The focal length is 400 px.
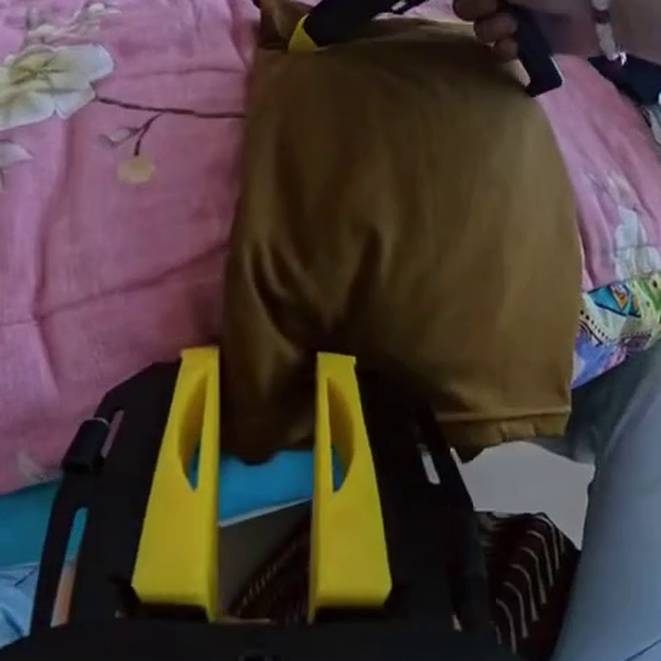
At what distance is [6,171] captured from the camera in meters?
0.17

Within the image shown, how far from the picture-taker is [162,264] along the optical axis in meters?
0.18

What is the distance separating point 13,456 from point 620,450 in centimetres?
48.3

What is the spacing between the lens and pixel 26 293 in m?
0.16

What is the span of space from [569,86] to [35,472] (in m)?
0.67

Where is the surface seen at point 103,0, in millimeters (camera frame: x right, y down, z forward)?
(-173, -276, 231)

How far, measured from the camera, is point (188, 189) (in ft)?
0.65

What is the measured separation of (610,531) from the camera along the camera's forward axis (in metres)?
0.27

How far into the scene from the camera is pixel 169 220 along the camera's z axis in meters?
0.19

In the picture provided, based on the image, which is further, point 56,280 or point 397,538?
point 56,280

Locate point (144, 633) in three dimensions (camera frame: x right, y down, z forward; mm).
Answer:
(-25, 43, 43)

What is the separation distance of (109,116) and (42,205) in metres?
0.07

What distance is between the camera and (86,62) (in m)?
0.20

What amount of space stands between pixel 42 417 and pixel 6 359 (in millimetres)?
33

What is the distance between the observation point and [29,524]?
0.486 ft

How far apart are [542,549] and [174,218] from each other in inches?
14.14

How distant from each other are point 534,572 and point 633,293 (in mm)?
271

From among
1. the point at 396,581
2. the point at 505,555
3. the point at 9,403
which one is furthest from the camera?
the point at 505,555

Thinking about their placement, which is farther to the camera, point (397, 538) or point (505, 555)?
point (505, 555)

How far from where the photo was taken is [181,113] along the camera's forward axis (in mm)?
212

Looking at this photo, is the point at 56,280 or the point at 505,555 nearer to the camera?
the point at 56,280

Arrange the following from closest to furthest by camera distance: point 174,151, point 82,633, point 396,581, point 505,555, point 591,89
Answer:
point 82,633 → point 396,581 → point 174,151 → point 505,555 → point 591,89

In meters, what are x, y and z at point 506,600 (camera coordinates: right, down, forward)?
(0.144, 0.204, 0.257)
